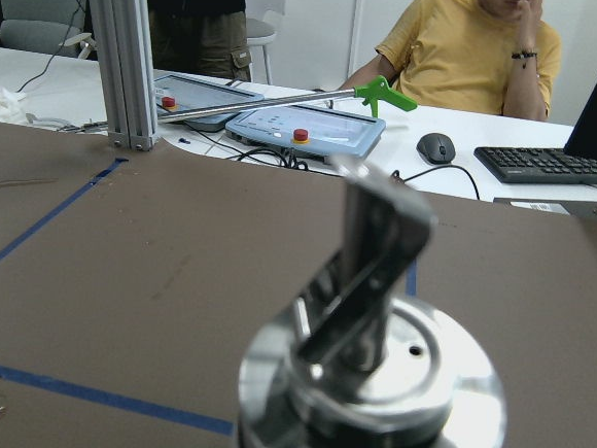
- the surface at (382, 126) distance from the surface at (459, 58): 60.1 cm
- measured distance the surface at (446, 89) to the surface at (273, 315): 120.4 cm
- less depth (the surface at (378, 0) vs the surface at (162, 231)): the surface at (162, 231)
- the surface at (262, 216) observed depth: 56.3 cm
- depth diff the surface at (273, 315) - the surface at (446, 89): -99.6 cm
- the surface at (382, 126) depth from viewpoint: 102.4 cm
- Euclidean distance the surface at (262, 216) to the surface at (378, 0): 205.0 cm
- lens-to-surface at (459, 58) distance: 144.3 cm
